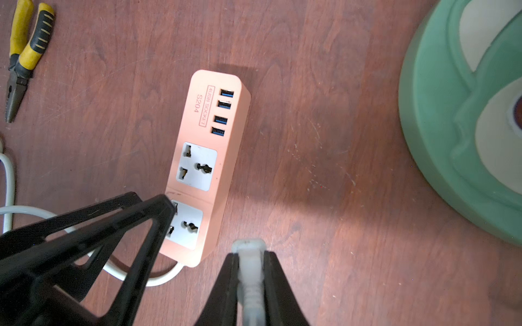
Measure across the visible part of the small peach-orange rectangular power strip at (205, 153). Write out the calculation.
Physical span ~ 15.6 cm
Edge pixels: (180, 262), (224, 73)
Apparent span = sqrt((224 - 180)**2 + (262 - 73)**2) = 194 px
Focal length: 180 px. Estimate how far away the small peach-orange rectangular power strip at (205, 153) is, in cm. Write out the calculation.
Distance = focal length * physical span / apparent span = 180 * 15.6 / 194 = 14.5 cm
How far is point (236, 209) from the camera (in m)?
0.181
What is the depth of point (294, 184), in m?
0.170
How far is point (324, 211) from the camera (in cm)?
16.3
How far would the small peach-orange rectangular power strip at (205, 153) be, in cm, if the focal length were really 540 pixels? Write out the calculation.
Distance = focal length * physical span / apparent span = 540 * 15.6 / 194 = 43.4 cm
